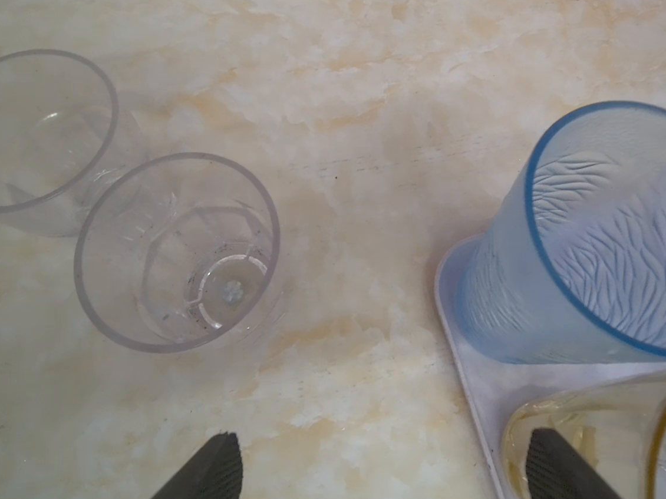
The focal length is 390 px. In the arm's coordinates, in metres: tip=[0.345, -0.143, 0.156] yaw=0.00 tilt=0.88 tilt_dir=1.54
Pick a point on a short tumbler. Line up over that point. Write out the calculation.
Short tumbler: at (628, 258)
Going straight down, the gripper lands at: (368, 433)
Gap right in the picture ~ 0.120 m
Gap up in the picture ~ 0.070 m
Picture right, in the arm's axes = (cos(yaw), sin(yaw)) = (cos(0.00), sin(0.00)) = (1.000, 0.000)
Picture up, in the arm's axes = (-sin(yaw), cos(yaw)) = (0.000, 1.000)
Move = gap right * picture right + gap up * picture up = 0.120 * (1.000, 0.000) + 0.070 * (0.000, 1.000) = (0.120, 0.070) m
Goal = tip + move = (0.345, -0.143) + (0.120, 0.070) = (0.465, -0.073) m
Length of the move = sqrt(0.120**2 + 0.070**2) = 0.139 m
Lined up before moving (within 0.02 m)? 0.139 >= 0.02, so no
